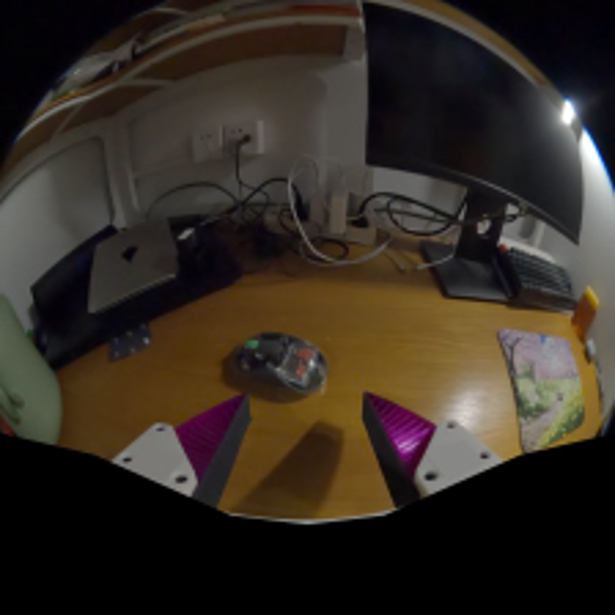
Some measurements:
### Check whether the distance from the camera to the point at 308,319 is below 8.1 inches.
No

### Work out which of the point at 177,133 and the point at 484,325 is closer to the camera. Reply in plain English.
It looks like the point at 484,325 is nearer.

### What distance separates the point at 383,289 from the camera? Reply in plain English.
Somewhere near 14.2 inches.

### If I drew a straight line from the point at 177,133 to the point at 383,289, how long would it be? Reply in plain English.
approx 24.7 inches

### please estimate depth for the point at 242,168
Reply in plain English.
19.6 inches.

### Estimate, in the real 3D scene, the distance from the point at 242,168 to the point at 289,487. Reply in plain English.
Approximately 24.0 inches.

